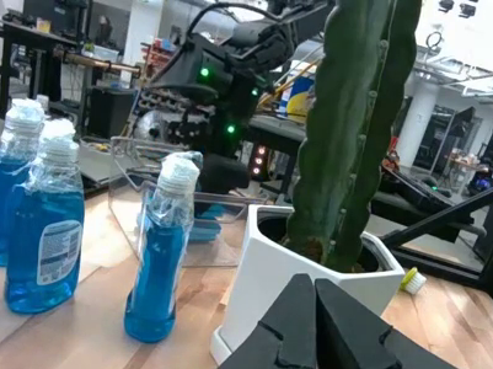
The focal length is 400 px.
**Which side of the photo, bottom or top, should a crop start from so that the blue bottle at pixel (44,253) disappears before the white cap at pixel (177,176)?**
bottom

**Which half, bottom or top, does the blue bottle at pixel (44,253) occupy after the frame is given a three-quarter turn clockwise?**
bottom

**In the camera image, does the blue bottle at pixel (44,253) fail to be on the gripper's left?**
no

